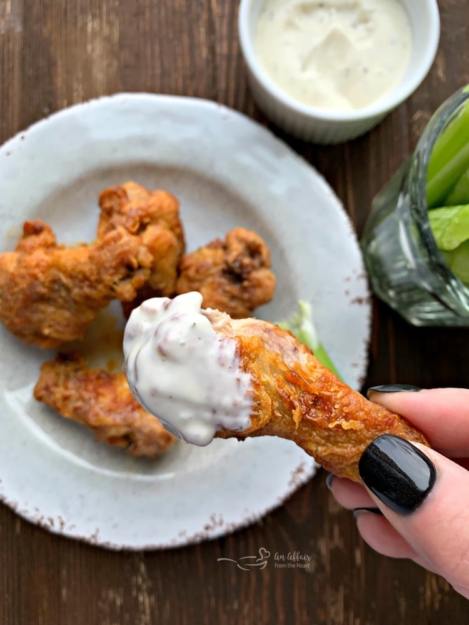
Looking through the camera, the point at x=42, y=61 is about 317 mm away.
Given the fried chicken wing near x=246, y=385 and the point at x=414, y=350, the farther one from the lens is the point at x=414, y=350.
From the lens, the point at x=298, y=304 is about 310 mm away.
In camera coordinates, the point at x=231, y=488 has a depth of 301 mm.
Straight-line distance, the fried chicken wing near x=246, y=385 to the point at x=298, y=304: 91 mm.
